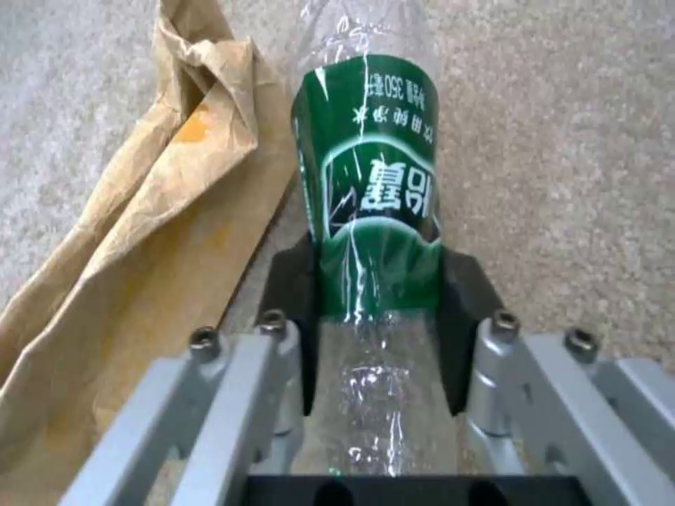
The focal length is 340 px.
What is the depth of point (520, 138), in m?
0.176
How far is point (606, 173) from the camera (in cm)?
16.3
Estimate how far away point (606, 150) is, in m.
0.167
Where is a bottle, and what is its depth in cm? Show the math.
Pixel: (364, 113)
Edge pixels: (313, 239), (439, 234)
Size in pixels = sqrt((439 - 313)**2 + (239 - 234)**2) = 126 px
Real size ~ 4.2 cm
Distance = focal length * real size / size in pixels = 340 * 4.2 / 126 = 11.3 cm
